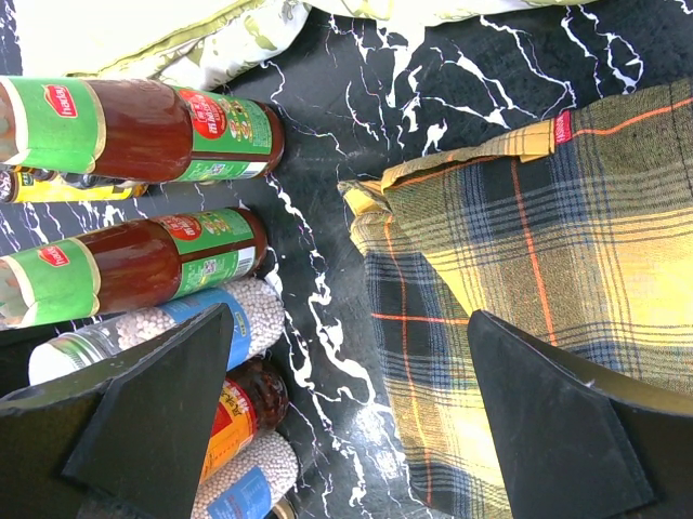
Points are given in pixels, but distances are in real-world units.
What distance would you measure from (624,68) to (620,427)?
19.4 centimetres

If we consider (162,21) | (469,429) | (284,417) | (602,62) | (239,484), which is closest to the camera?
(602,62)

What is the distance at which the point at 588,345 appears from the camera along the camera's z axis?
189 millimetres

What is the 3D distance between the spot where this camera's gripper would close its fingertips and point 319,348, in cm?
17.2

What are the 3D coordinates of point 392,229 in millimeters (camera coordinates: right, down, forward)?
(24, -20, 244)

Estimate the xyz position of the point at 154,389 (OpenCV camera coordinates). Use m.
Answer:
(-0.043, 0.027, 0.092)

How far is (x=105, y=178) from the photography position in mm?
241

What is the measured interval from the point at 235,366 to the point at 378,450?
121 mm

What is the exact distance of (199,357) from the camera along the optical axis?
0.119m

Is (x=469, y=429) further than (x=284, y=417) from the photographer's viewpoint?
No

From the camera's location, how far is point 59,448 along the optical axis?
62 mm

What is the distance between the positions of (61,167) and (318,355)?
0.201 metres

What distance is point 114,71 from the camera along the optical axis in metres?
0.306

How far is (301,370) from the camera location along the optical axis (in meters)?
0.327

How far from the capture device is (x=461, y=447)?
0.243 meters

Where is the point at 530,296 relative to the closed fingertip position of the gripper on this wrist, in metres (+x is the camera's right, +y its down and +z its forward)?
(0.083, -0.005, 0.041)

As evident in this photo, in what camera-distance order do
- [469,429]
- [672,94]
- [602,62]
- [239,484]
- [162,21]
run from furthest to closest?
[239,484] > [162,21] > [469,429] > [602,62] > [672,94]

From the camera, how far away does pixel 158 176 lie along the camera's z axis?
8.75 inches

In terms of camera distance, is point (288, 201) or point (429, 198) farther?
point (288, 201)

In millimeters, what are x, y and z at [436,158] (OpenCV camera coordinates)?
(42, -52, 207)

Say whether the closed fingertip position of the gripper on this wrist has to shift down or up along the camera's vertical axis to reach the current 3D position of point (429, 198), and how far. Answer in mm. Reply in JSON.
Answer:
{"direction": "up", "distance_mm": 51}

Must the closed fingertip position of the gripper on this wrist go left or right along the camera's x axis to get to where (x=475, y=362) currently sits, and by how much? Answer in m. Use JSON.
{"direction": "right", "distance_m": 0.044}

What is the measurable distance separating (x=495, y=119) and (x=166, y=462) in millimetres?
215

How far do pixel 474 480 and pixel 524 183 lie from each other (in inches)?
6.82

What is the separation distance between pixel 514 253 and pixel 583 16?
11.9cm

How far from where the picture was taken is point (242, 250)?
0.953 ft

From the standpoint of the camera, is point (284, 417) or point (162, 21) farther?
point (284, 417)
